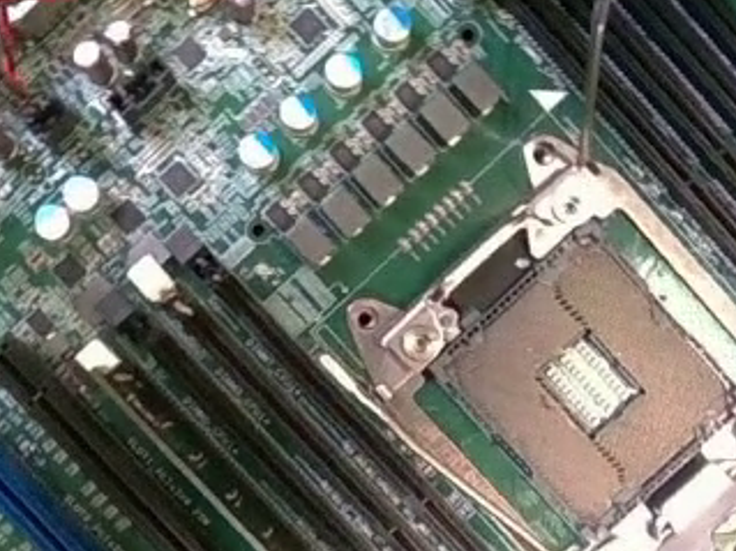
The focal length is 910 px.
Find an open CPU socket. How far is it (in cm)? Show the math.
Location: (598, 372)
Opposite edges: (468, 256), (716, 532)
Span in the image = √((716 - 468)² + (532 - 256)²) = 371 px
Real span ≈ 8.5 cm
Depth = focal length × real span / span in the image = 910 × 8.5 / 371 = 20.8 cm
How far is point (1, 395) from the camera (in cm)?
21.8
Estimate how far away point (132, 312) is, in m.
0.196
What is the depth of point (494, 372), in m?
0.214
